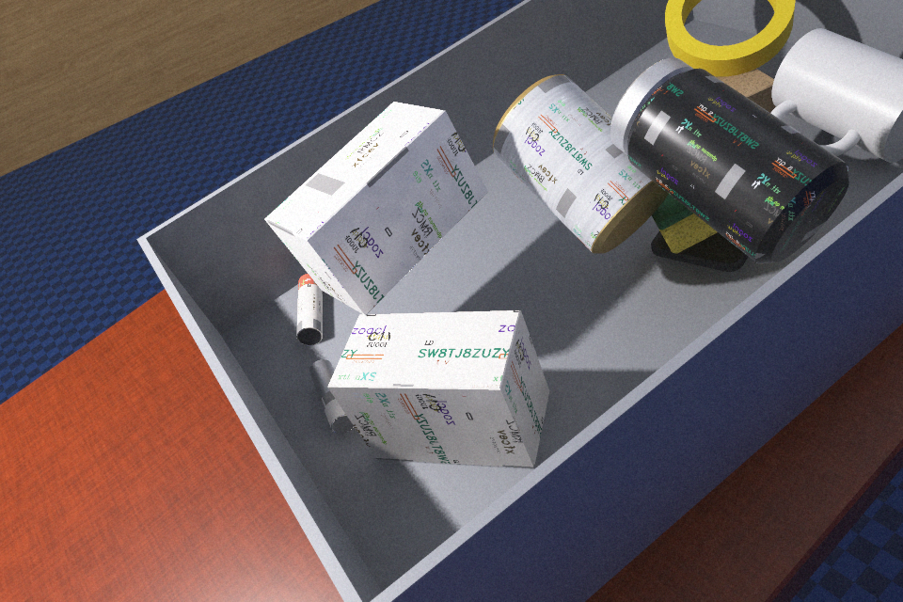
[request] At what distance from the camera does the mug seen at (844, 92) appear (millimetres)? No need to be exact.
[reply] 538
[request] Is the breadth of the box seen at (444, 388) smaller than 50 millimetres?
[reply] no
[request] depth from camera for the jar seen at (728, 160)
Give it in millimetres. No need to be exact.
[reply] 397
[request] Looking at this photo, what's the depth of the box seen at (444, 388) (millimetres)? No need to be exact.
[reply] 425
